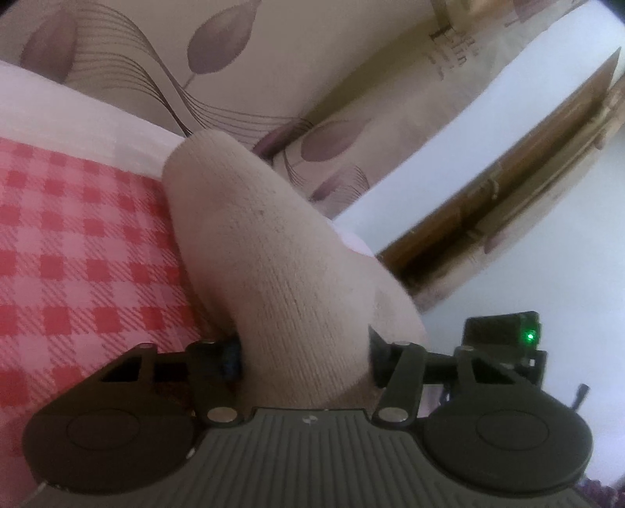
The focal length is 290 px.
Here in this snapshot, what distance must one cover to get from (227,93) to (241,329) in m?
0.251

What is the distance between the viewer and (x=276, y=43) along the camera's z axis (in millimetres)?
223

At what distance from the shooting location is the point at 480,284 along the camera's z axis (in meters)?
1.424

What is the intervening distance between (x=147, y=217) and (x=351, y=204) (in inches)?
17.73

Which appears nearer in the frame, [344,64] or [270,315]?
[270,315]

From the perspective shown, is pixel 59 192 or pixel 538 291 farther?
pixel 538 291

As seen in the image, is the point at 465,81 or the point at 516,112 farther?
the point at 516,112

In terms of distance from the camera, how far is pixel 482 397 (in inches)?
2.45

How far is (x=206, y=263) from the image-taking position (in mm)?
130

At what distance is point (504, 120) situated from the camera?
22.00 inches

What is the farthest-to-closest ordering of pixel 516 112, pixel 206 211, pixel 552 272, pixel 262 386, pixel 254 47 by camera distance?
pixel 552 272 > pixel 516 112 > pixel 254 47 > pixel 206 211 > pixel 262 386

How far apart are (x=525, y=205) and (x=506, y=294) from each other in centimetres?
52.6

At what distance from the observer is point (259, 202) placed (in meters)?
0.128

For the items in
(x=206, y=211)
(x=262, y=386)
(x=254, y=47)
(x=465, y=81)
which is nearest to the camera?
(x=262, y=386)

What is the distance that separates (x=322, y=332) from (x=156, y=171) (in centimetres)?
17.7

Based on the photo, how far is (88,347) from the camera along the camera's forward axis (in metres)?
0.090

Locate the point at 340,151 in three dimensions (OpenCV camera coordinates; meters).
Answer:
(0.042, -0.147, 0.346)

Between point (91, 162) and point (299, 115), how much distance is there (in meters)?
0.248

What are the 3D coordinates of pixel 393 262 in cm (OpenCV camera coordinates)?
(33.3, -2.6, 109.0)

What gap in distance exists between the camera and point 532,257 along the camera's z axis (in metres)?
1.272

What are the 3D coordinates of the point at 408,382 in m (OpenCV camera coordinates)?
(0.030, 0.033, 0.078)

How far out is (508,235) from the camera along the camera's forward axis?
1.161 meters

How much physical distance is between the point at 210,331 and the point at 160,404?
9.2 cm
